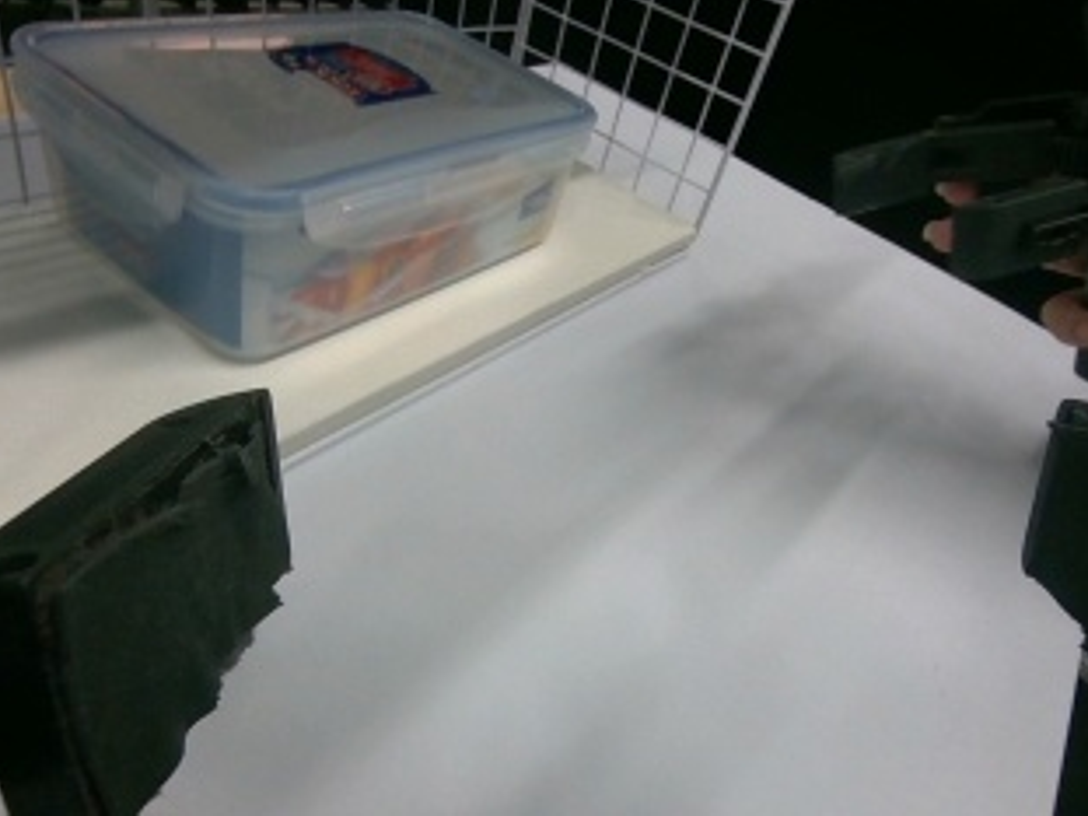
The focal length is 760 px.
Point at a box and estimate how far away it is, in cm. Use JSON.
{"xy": [313, 159], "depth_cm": 23.3}
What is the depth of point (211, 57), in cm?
26.6
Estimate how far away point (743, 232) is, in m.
0.494
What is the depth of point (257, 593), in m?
0.077
